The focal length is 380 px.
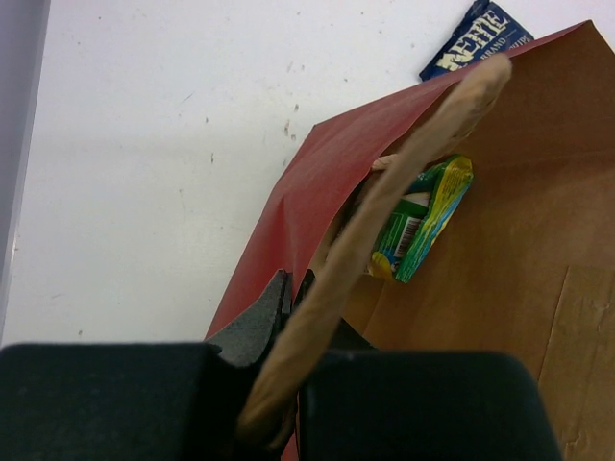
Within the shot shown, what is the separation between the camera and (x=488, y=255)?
26.7cm

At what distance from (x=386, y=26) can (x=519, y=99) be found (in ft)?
1.006

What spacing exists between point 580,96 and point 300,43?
1.132 feet

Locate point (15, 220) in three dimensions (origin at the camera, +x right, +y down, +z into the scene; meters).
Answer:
(-0.333, -0.015, 0.414)

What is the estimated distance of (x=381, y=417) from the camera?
3.4 cm

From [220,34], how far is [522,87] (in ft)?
1.237

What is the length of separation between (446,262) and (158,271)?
296 mm

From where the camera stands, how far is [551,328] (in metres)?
0.218

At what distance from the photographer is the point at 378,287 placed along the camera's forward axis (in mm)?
349

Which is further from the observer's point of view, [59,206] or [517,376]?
[59,206]

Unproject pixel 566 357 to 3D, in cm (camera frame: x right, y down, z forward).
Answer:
(14.2, 7.0, 20.9)

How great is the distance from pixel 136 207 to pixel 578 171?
41.0 centimetres

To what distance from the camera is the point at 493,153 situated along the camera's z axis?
0.275m

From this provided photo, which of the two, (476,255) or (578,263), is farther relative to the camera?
(476,255)

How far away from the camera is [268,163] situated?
1.415 ft

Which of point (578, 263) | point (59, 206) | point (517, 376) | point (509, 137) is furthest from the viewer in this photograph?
point (59, 206)

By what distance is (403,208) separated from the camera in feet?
0.967

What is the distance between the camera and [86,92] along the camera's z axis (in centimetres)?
44.0

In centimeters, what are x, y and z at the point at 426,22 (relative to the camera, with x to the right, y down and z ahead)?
(14.2, -26.7, 46.8)

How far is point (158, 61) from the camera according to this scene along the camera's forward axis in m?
0.449

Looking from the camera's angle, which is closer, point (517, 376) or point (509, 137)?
point (517, 376)

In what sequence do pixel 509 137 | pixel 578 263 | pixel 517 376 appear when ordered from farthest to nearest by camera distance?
pixel 509 137 → pixel 578 263 → pixel 517 376

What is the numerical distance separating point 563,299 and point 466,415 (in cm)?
22.7
